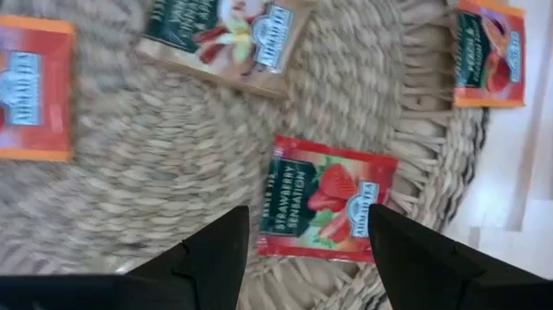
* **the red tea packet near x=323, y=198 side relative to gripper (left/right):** Right.
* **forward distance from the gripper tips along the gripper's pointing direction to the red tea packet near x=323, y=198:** 54 millimeters.
